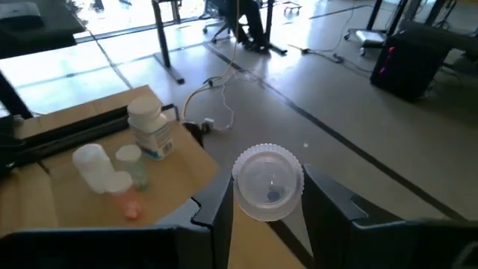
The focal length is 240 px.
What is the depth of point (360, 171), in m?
1.676
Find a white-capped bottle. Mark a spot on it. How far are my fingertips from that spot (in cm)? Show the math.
Where the fingertips would meet: pixel (267, 176), depth: about 10.9 cm
White-capped bottle: pixel (268, 183), depth: about 10.4 cm
Forward = object depth - fingertip depth = 10.4 - 10.9 = -0.5 cm
Right of the fingertips: about 0.0 cm
Down from the fingertips: about 0.2 cm
Distance = sqrt(forward^2 + right^2 + down^2) = sqrt((-0.5)^2 + 0.0^2 + 0.2^2) = 0.5 cm
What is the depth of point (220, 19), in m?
3.464
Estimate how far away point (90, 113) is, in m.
0.672
